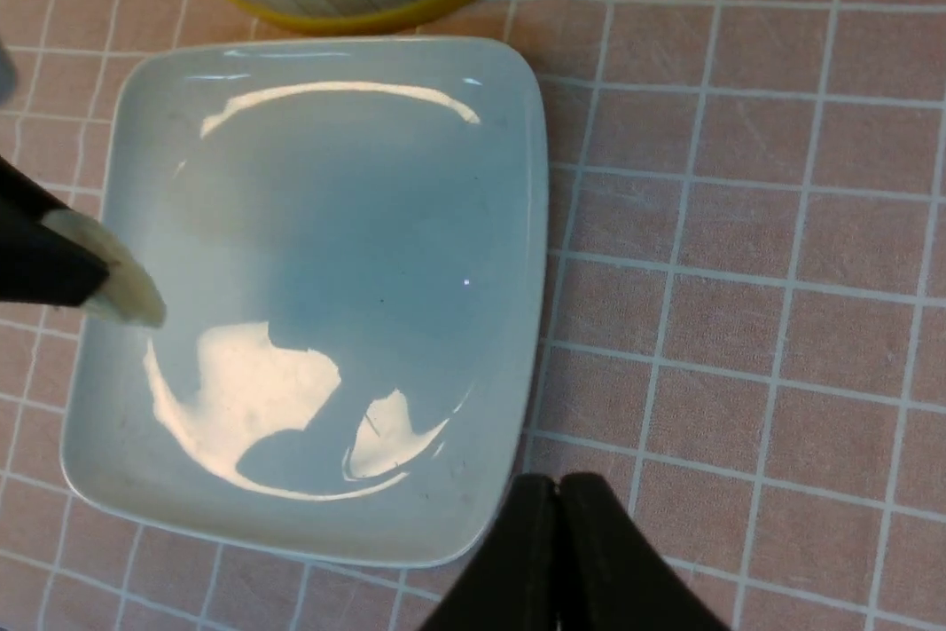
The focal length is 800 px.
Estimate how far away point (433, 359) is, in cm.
36.9
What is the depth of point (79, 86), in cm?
46.4
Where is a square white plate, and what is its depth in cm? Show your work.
Location: (293, 425)
Edges: (273, 549), (357, 40)
Apparent span = sqrt((357 - 273)^2 + (549 - 40)^2) = 516 px
Physical span ≈ 24.3 cm
Depth = focal length * physical span / apparent span = 800 * 24.3 / 516 = 37.7 cm
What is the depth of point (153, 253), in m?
0.426
